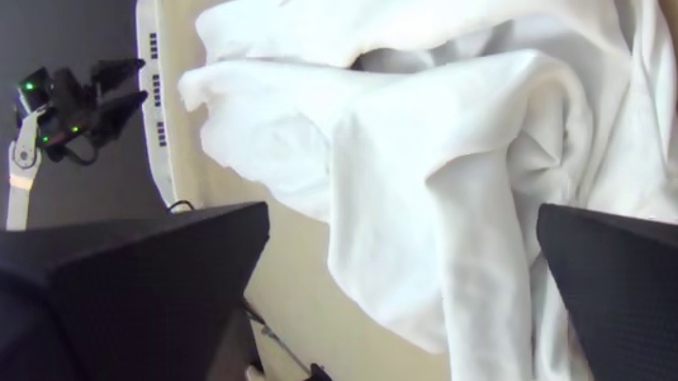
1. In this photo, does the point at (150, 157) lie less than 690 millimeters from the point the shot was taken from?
no
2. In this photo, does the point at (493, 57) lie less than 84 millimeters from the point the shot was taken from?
no
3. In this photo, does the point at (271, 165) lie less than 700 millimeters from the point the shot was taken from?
yes
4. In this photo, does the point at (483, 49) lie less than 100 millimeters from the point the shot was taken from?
no
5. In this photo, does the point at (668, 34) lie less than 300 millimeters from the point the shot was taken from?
yes
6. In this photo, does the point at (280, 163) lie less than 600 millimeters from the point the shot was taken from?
yes
